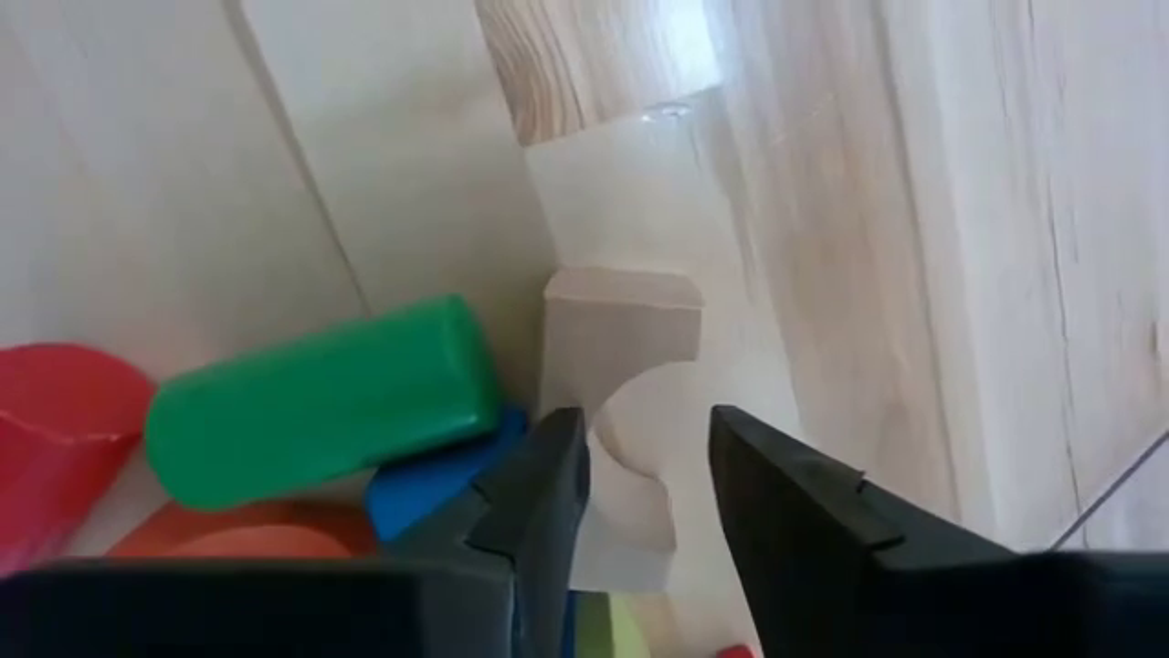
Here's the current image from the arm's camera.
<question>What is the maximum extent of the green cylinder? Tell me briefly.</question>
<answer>Maybe 0.066 meters.</answer>
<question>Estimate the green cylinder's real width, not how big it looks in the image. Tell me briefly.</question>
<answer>It measures about 0.029 meters.</answer>
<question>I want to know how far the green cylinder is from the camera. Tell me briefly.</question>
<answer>Somewhere near 0.111 meters.</answer>
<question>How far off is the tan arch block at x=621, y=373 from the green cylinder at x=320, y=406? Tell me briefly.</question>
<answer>About 0.057 meters apart.</answer>
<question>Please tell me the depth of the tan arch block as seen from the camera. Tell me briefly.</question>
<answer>Close to 0.108 meters.</answer>
